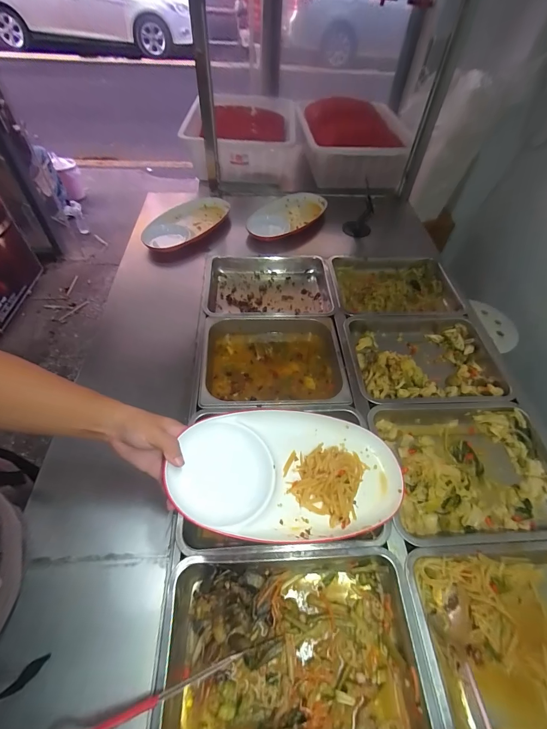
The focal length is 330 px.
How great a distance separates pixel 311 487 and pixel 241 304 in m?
0.595

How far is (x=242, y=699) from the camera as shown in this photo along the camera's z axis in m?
0.438

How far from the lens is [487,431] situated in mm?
696

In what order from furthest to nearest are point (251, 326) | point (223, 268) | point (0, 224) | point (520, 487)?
point (0, 224) → point (223, 268) → point (251, 326) → point (520, 487)

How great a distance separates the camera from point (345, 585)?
0.525m

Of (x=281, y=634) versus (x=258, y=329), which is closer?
(x=281, y=634)

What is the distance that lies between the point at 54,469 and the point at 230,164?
1158 millimetres

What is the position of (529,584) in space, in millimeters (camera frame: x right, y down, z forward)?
(417, 359, 536)

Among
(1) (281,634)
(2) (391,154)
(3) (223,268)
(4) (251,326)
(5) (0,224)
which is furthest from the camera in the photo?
(5) (0,224)

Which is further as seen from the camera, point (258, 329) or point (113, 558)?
point (258, 329)

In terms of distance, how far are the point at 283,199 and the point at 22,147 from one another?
170.8 centimetres

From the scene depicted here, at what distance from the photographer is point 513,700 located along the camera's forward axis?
45.4cm

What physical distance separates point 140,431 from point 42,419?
0.120m

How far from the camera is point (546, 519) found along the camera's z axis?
1.963ft

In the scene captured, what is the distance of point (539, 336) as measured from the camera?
1680mm

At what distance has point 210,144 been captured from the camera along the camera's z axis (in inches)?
44.09

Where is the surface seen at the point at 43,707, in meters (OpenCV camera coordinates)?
(-0.341, 0.508, 0.487)

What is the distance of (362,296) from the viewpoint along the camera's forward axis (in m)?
0.952

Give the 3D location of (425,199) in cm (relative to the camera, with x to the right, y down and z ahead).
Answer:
(66.6, -72.3, 144.4)

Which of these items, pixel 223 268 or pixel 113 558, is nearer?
pixel 113 558

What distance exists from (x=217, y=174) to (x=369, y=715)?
4.660 feet

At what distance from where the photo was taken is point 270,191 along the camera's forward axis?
1274 millimetres

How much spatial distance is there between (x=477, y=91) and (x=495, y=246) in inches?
25.89
